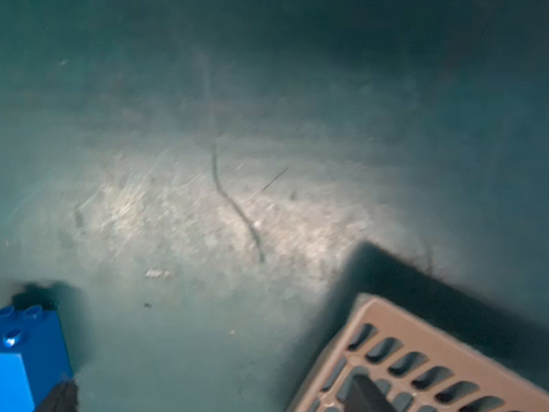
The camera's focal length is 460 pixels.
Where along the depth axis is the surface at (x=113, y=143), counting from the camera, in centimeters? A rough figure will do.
roughly 19 centimeters
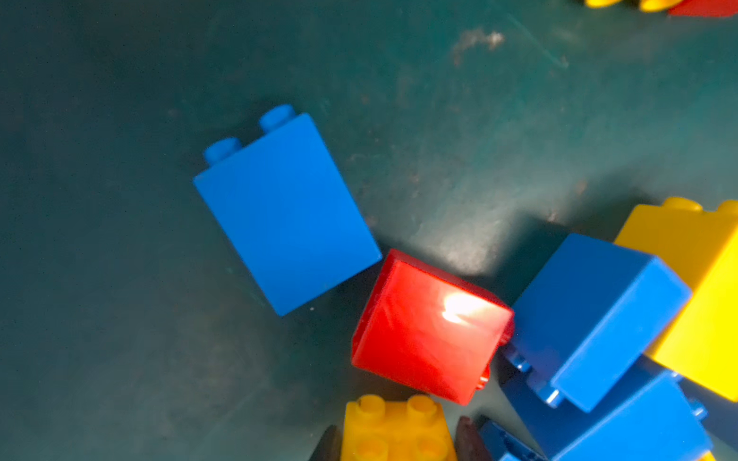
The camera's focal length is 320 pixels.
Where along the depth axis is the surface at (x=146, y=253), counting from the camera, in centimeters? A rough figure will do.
roughly 10 centimeters
